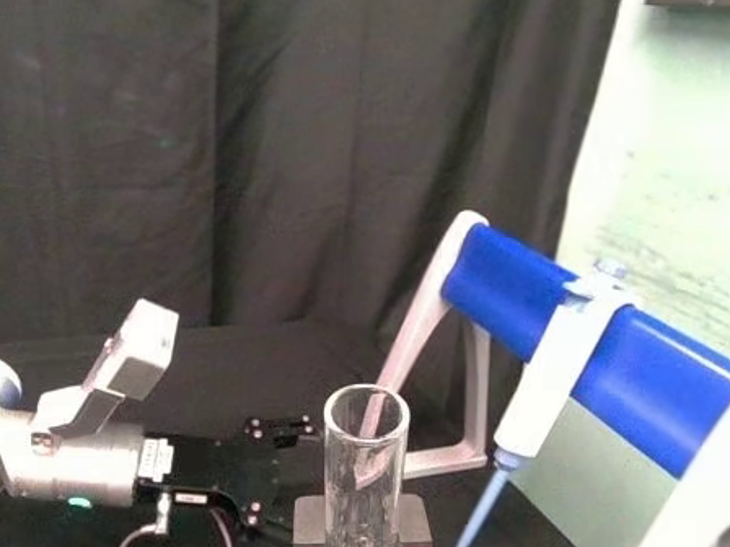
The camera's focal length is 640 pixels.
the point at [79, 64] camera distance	26 in
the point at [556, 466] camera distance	39 in
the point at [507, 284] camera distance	20 in
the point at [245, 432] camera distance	18 in
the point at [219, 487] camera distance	17 in
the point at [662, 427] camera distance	15 in
